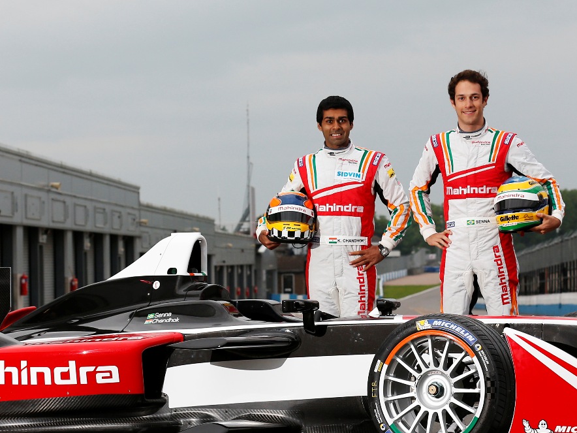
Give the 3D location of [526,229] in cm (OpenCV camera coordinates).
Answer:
(129, 7, 615)

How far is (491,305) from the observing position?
629 centimetres

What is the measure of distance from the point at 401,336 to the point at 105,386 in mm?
1644

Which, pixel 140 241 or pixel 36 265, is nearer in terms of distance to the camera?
pixel 36 265

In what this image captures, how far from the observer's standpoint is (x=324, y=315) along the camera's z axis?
5918 mm

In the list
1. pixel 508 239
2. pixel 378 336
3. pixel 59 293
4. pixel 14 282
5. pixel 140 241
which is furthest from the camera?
pixel 140 241

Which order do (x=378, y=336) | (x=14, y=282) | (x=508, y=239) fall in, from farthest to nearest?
(x=14, y=282)
(x=508, y=239)
(x=378, y=336)

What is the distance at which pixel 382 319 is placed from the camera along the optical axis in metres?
5.45

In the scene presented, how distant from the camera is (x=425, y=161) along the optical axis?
6564 millimetres

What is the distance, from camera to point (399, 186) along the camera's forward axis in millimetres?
7000

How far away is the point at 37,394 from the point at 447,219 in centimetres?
247

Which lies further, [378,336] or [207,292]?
[207,292]

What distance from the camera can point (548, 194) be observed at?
20.6 feet

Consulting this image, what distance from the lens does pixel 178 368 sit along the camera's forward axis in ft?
19.0

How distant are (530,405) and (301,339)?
1.29 metres

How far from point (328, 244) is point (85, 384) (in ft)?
6.04

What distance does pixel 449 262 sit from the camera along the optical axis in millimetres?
6352

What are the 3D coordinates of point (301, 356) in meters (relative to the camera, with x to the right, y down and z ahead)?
(0.06, 0.69, 5.54)

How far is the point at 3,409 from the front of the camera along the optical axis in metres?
5.95

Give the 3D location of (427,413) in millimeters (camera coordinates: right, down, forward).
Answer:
(606, 858, 4932)

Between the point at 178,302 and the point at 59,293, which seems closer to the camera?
the point at 178,302

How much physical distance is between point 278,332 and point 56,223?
122 feet

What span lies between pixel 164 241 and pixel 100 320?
0.70 metres
